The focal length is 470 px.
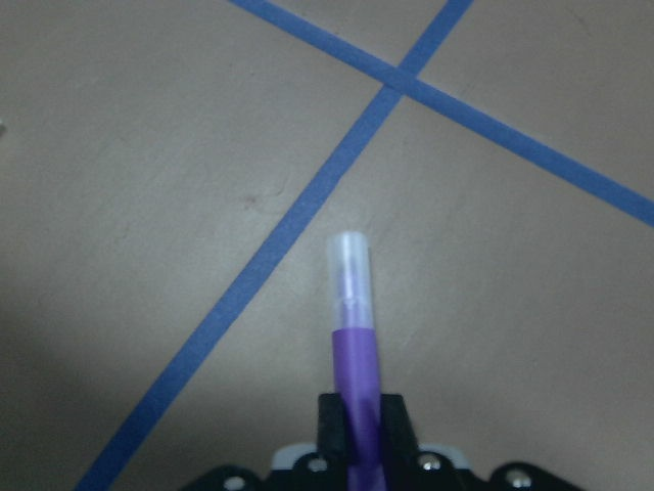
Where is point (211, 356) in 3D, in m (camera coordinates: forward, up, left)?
(0.175, -0.041, 0.044)

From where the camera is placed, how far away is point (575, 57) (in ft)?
0.68

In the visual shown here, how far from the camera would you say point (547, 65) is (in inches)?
8.08

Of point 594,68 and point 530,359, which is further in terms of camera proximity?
point 594,68

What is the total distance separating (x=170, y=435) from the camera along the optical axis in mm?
167

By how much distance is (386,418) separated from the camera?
140 mm

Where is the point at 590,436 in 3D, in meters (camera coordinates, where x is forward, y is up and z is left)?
(0.158, -0.064, -0.087)

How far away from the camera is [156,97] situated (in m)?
0.21

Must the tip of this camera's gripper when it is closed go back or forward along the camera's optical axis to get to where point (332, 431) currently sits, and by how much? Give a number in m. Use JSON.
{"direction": "back", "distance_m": 0.030}

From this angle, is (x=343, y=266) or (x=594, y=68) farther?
(x=594, y=68)

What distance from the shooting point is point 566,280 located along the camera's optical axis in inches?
6.89

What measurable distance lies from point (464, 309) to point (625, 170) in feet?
0.29

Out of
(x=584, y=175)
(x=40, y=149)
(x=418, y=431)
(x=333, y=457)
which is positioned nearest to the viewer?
(x=333, y=457)

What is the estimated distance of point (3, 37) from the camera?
23.1 centimetres

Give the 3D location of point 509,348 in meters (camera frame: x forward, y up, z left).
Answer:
(0.169, -0.037, -0.064)

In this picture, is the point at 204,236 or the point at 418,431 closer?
the point at 418,431

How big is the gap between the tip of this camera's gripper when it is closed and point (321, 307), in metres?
0.04

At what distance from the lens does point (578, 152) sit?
19.1cm

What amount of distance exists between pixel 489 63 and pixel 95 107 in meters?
0.18

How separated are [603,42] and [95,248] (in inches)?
9.22

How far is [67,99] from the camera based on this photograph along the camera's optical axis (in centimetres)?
21.6

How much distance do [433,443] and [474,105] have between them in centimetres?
13.6

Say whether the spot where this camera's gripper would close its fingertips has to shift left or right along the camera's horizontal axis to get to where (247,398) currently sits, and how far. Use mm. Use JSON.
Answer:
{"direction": "left", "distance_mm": 42}

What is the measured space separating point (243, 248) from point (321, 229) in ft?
0.10

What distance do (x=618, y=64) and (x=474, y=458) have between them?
17.3 centimetres

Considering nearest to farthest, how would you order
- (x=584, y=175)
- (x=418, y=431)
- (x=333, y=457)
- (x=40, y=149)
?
1. (x=333, y=457)
2. (x=418, y=431)
3. (x=584, y=175)
4. (x=40, y=149)

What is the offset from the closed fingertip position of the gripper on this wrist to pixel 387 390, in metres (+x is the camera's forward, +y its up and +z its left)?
(0.006, 0.007, -0.008)
